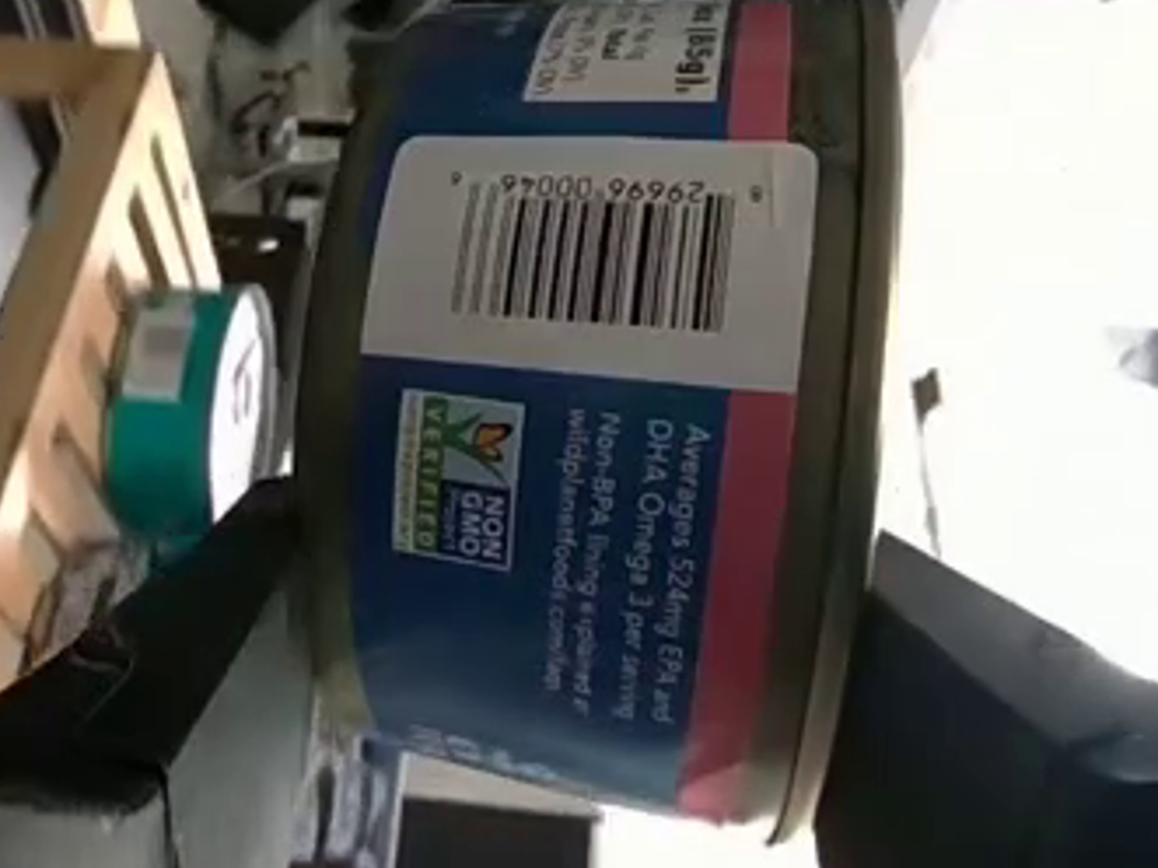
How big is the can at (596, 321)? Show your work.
Real size ≈ 6.9 cm
Edge pixels: (561, 790), (620, 5)
Size in the image = √((620 - 561)² + (790 - 5)²) = 787 px
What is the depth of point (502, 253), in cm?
9.0
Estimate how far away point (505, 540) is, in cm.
8.9
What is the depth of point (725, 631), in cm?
8.5
